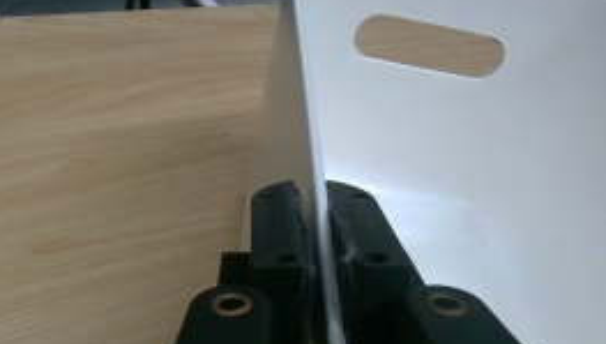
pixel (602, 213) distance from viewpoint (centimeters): 25.7
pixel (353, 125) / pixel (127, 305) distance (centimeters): 15.9
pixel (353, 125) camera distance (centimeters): 29.6
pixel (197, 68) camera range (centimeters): 40.6
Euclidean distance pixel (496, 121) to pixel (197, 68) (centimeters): 23.1
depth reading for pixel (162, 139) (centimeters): 32.6
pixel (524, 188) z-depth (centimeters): 29.6
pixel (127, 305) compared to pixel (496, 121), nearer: pixel (127, 305)
